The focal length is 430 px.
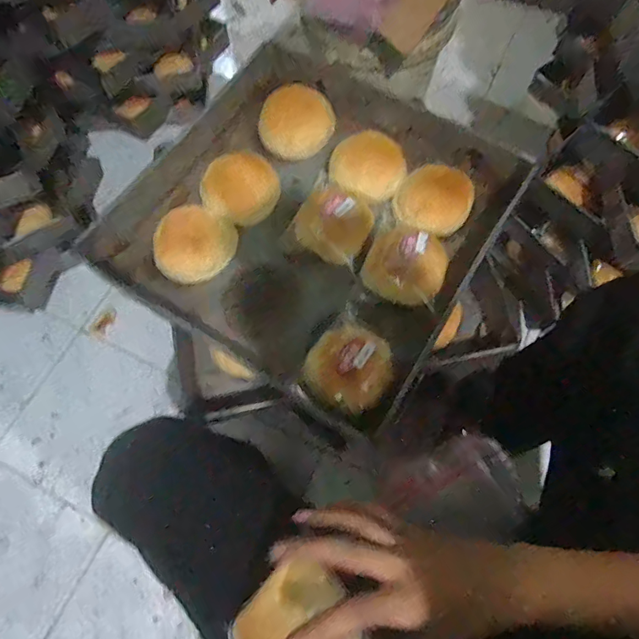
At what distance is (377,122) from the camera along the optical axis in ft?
2.002

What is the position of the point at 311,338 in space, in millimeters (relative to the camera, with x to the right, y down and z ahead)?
(-10, 24, 542)

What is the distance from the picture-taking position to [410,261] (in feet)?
1.619

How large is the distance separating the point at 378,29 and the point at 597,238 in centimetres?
49.9

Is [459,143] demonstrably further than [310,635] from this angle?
Yes

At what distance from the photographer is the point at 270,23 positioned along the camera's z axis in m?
1.280

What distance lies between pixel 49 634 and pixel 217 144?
2.777ft

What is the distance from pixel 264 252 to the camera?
55.5 cm

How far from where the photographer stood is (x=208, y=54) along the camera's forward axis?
43.23 inches

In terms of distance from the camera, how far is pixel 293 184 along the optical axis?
23.34 inches

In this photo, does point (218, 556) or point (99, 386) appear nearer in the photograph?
point (218, 556)

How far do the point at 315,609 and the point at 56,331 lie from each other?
863mm

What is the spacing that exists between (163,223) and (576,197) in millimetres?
673

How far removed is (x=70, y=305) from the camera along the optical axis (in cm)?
93.9

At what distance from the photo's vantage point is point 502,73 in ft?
3.989

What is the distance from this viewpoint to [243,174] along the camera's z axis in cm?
53.3

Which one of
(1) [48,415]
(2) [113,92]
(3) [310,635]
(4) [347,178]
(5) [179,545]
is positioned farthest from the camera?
(2) [113,92]

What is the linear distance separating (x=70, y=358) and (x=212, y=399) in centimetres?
58.6

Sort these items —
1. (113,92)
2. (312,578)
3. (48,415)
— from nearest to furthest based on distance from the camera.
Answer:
(312,578), (48,415), (113,92)

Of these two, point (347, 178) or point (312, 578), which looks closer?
point (312, 578)

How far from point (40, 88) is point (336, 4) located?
60.9cm

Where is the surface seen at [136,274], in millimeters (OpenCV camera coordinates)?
(-224, -55, 528)

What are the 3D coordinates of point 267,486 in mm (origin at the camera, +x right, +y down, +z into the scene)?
(-56, 182, 471)
